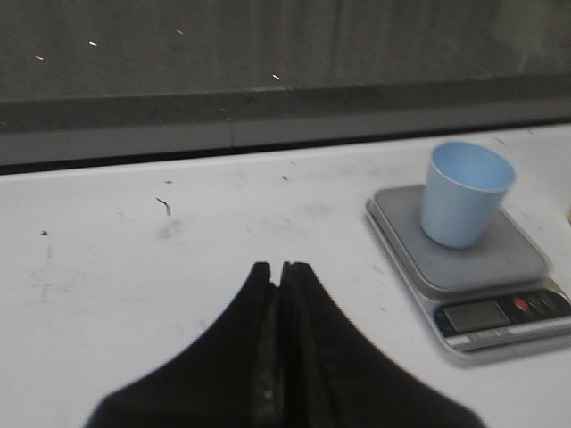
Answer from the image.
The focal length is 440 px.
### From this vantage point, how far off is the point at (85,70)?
I'd estimate 55 cm.

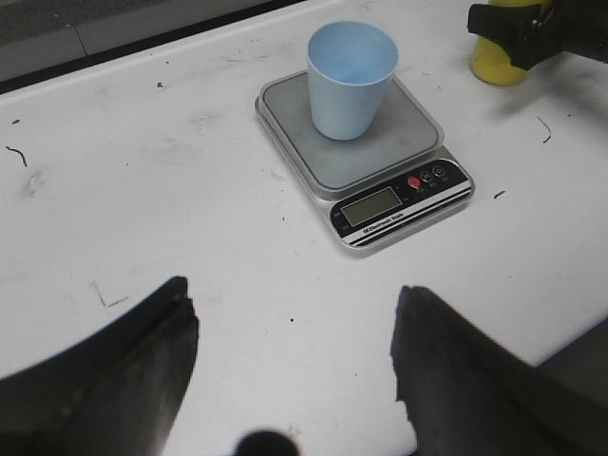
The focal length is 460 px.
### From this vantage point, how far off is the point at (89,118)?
I'd estimate 49 cm.

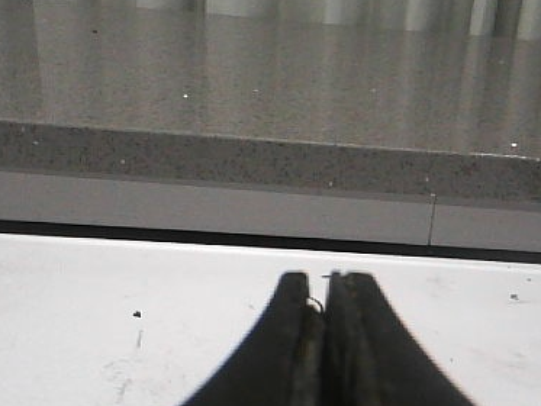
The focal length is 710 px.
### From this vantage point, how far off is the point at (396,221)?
I'd estimate 60 cm.

